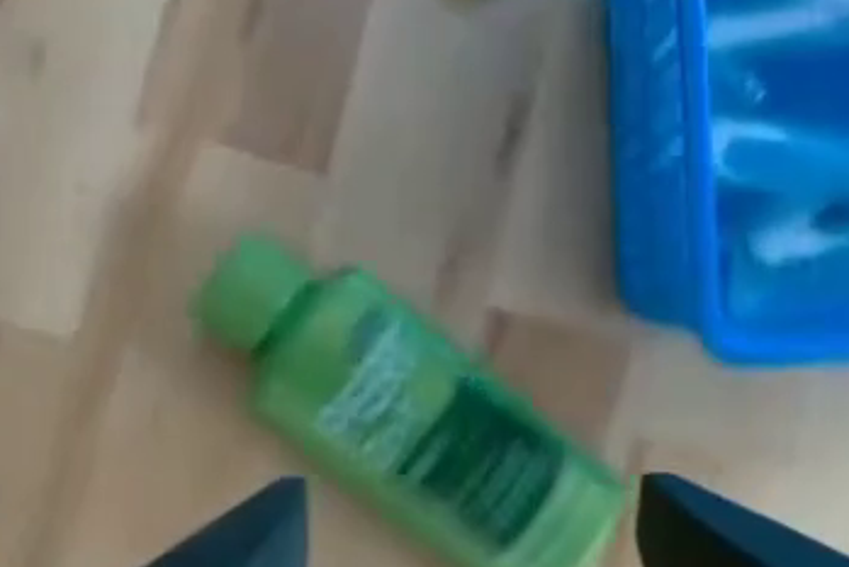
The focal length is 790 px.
Determine whether the small green bottle at (414,446) is narrower than 59 millimeters.
[A] No [B] Yes
-> B
The small green bottle at (414,446): how long?
[A] 104 millimeters [B] 149 millimeters
-> A
How far away from the viewer does the small green bottle at (414,446) sit?
[A] 1394 millimeters [B] 681 millimeters [C] 162 millimeters [D] 332 millimeters
-> C
